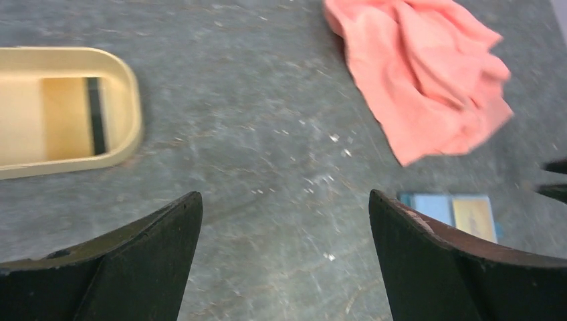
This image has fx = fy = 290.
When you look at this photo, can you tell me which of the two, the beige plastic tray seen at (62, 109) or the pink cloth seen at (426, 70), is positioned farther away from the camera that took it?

the pink cloth

